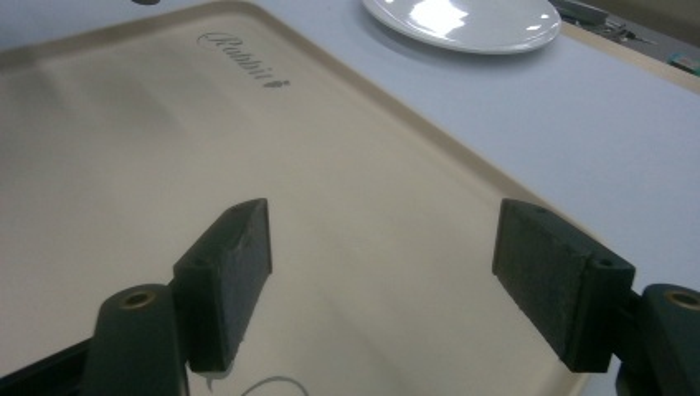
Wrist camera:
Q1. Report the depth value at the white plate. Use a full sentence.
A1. The camera sees the white plate at a depth of 36.2 centimeters.

